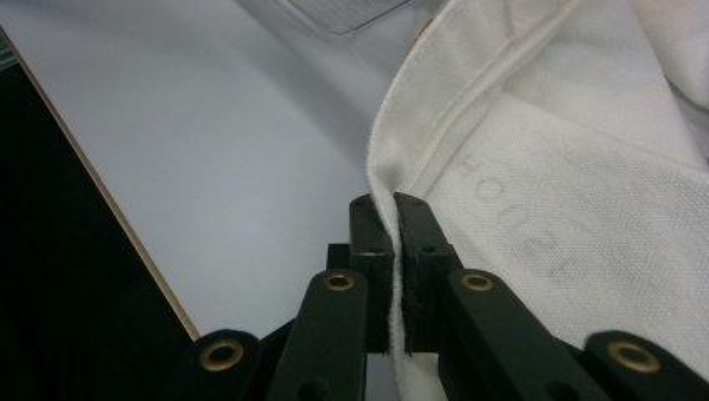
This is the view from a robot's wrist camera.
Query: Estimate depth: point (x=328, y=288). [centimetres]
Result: Around 6.8 centimeters.
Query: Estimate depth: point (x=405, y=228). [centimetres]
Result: Around 8.5 centimeters.
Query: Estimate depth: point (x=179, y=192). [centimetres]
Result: Around 14.9 centimeters.
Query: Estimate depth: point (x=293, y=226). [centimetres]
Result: Around 14.4 centimeters.
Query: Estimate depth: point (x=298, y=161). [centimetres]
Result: Around 15.8 centimeters.
